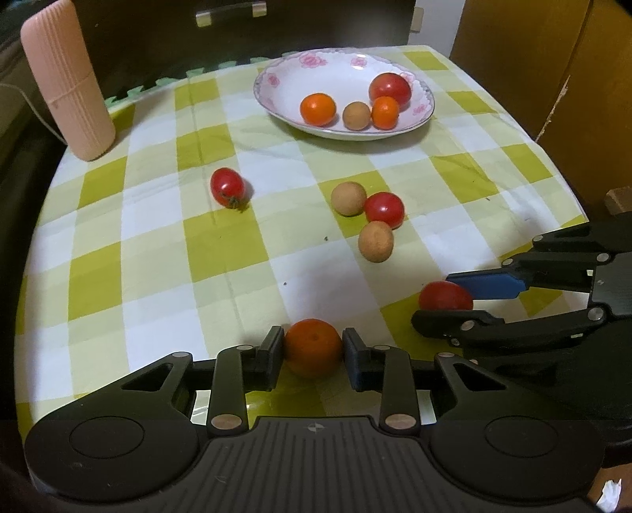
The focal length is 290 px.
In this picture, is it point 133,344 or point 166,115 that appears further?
point 166,115

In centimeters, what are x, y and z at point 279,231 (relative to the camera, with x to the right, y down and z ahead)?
(-2.6, -2.6, 21.3)

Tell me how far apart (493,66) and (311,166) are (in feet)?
2.712

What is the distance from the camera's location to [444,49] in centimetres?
74.1

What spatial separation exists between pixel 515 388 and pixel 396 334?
11.7 cm

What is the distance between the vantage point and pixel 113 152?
250 millimetres

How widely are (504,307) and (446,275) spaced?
0.178 ft

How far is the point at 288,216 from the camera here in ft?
0.720

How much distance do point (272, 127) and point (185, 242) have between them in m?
0.146

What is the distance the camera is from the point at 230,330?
0.578 feet

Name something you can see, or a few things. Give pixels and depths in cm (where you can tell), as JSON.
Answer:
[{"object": "big tomato", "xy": [390, 88], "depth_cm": 24.4}, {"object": "table", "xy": [158, 245], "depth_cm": 20.1}, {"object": "small tomato", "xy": [227, 186], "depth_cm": 20.4}, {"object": "orange tangerine", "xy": [313, 347], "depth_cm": 13.8}, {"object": "white flowered plate", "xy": [285, 74], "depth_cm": 28.4}, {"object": "brown cabinet", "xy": [553, 58]}]

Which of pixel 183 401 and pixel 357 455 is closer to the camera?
pixel 357 455

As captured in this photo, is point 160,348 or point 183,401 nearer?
point 183,401

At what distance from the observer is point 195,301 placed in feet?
0.603

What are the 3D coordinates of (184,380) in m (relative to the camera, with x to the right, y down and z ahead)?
(-0.042, 0.036, 0.082)

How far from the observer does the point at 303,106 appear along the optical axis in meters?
0.239

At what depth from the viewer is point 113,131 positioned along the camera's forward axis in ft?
0.815

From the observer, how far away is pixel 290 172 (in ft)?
0.791
